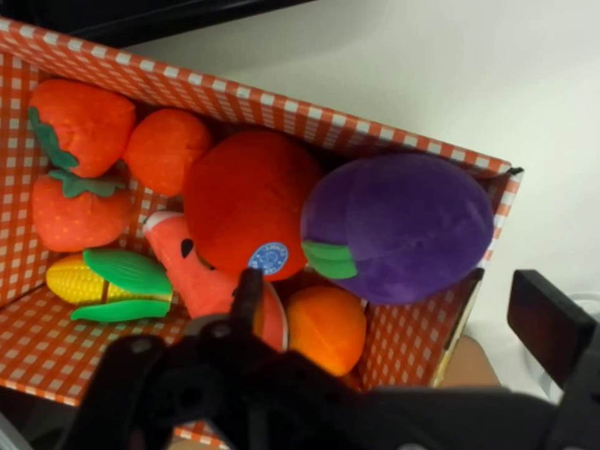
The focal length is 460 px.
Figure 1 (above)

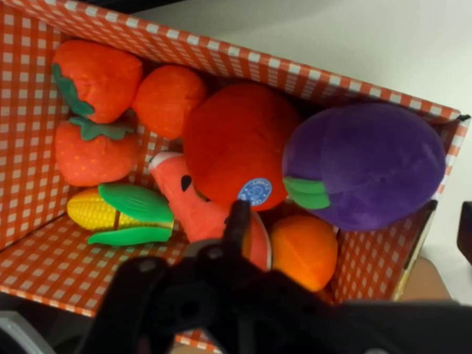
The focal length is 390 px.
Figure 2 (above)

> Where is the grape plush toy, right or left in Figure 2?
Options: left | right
right
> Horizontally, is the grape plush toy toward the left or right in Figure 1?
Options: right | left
right
